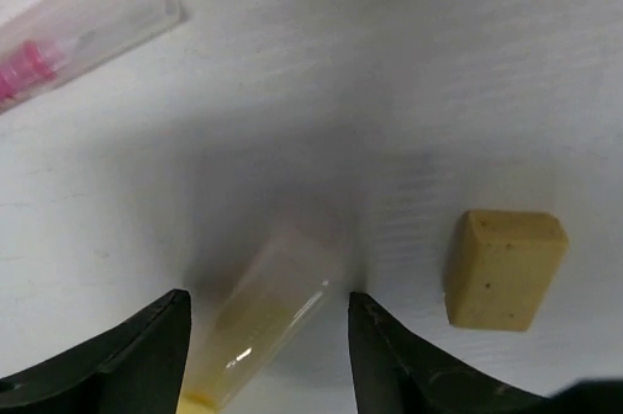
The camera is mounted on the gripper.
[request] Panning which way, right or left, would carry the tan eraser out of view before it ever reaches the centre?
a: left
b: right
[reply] a
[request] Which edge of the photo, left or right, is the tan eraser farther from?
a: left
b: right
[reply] a
